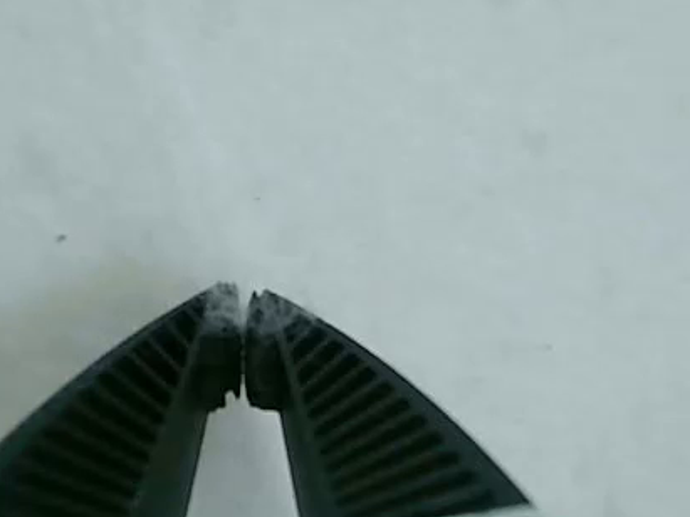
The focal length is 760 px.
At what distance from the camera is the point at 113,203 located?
0.509 feet

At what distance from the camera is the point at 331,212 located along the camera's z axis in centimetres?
16.5

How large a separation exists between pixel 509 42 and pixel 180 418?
11.5 cm

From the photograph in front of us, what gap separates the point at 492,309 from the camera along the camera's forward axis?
0.173m

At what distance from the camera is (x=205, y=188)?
0.159 meters

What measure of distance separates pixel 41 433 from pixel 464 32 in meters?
0.124

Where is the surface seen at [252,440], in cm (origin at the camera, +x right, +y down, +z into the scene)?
(-1.9, 3.8, 16.1)

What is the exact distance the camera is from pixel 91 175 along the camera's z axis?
154 millimetres

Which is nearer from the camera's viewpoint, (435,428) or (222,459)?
(435,428)

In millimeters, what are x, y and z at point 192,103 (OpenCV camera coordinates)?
(-32, -33, 159)

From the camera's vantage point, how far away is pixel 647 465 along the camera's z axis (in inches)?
7.13

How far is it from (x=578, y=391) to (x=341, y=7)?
0.329 ft

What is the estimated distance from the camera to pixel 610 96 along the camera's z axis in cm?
17.9

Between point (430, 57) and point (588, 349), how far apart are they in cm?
7.4

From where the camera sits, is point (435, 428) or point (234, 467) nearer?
point (435, 428)

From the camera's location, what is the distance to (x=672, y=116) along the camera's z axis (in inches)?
7.18

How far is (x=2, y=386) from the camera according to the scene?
15.1cm

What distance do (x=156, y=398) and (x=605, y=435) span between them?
11.2cm

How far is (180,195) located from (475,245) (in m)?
0.066

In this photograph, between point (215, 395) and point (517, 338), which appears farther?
point (517, 338)

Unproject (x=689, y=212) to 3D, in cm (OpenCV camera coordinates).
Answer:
(7.9, -1.1, 18.3)
